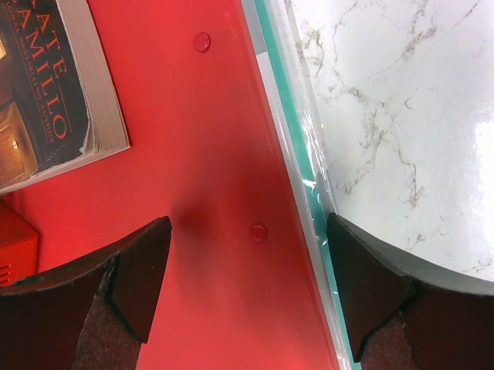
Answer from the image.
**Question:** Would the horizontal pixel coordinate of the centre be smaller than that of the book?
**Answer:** No.

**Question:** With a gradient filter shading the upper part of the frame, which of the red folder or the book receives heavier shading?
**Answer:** The book.

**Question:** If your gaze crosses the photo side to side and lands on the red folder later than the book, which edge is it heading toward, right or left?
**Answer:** Right.

